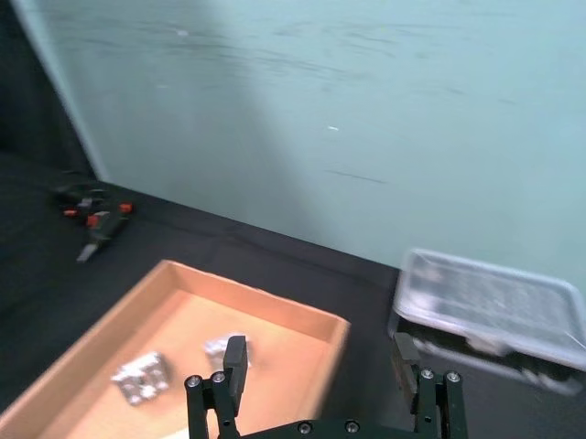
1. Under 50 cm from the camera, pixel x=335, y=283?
yes
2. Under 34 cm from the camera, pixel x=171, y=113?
no
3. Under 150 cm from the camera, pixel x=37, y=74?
yes
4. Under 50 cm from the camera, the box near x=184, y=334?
yes
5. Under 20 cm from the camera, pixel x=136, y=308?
no
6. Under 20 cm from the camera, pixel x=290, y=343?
no
